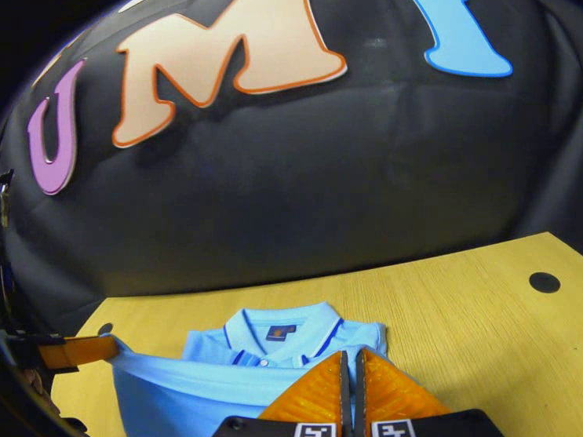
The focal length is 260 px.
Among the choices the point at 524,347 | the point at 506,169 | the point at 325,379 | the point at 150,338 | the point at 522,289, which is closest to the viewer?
the point at 325,379

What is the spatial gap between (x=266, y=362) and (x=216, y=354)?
84mm

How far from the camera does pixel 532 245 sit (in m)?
0.29

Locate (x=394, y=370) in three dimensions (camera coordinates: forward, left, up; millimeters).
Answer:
(94, -46, -85)

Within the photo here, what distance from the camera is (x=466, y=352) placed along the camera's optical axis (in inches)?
7.11

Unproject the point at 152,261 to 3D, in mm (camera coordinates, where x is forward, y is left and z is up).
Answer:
(421, 272, -82)

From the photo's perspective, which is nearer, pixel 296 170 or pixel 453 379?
pixel 453 379

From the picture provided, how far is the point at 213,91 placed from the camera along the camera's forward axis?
0.953ft

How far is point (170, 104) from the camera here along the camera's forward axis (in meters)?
0.29

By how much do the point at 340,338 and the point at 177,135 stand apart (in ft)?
1.24

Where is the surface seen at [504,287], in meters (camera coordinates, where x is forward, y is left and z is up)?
(0.240, -0.290, -0.104)

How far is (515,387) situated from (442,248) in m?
0.29

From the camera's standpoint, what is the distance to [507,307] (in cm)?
20.8

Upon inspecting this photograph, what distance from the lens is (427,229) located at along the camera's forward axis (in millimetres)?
354

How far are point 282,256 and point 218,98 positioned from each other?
0.933ft

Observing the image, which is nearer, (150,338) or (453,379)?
(453,379)

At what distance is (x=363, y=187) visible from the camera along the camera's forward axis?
1.096ft

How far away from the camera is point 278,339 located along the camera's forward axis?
11.65 inches

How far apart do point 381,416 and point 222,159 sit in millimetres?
346

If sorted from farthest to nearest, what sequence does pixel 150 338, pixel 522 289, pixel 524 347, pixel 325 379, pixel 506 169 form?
pixel 150 338, pixel 506 169, pixel 522 289, pixel 524 347, pixel 325 379

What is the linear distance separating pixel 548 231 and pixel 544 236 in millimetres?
94

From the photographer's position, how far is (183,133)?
0.32 meters

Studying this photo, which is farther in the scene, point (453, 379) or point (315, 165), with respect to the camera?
point (315, 165)
